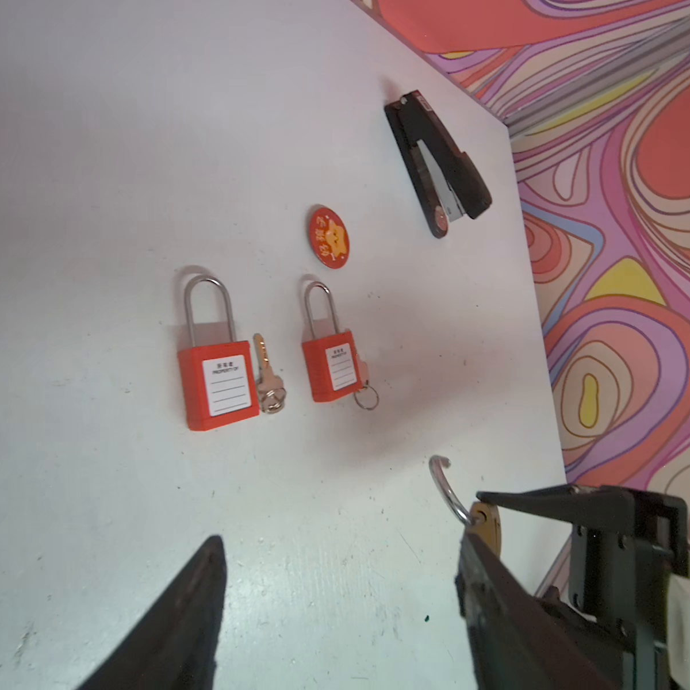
After swapping the positions of the padlock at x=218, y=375 and the round red badge in an editor, which side of the round red badge is the padlock on, right or left?
Options: right | left
right
When listing objects in order starting from the image's left edge, does the black stapler come after or before the gripper?
Options: before | after
after
If the image were flipped vertically, which would be further left, the black stapler or the padlock?
Options: the padlock | the black stapler
the padlock
To bring the camera into contact with one of the round red badge or the padlock, which needs less travel?
Options: the padlock | the round red badge
the padlock
